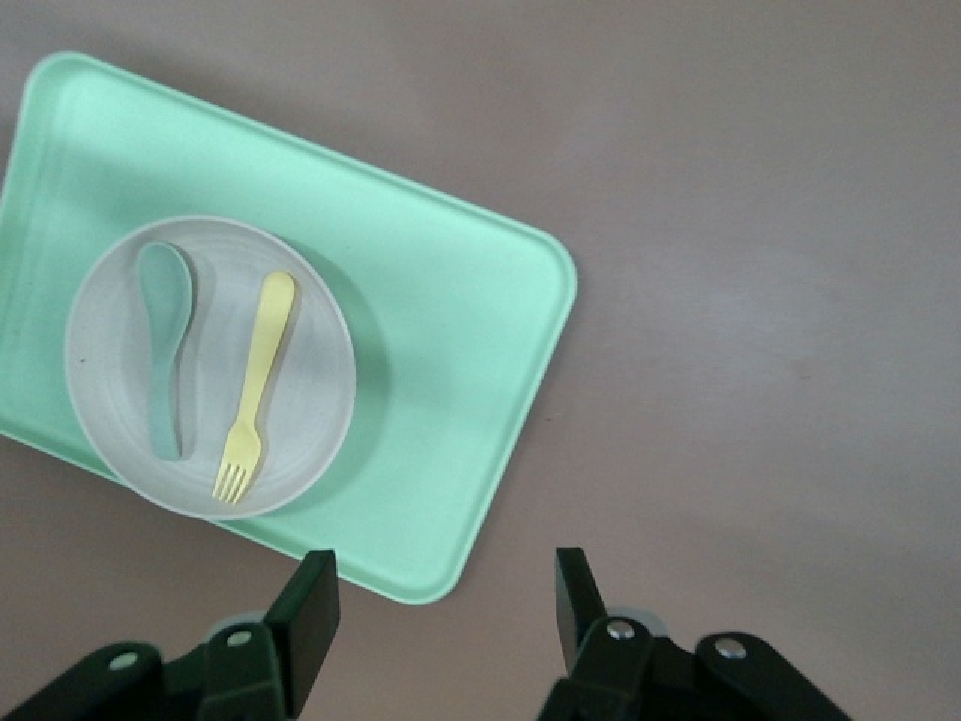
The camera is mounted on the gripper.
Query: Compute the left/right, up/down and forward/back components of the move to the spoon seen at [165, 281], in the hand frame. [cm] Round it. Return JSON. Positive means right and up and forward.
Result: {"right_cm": -19, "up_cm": 9, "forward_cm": 22}
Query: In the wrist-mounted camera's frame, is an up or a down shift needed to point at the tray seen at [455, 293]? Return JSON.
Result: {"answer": "up"}
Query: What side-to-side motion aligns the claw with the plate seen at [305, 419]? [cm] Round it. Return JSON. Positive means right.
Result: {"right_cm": -11}
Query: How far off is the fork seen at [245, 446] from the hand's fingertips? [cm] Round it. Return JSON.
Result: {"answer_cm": 28}
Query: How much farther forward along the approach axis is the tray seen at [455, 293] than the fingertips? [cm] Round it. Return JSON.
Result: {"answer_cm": 22}
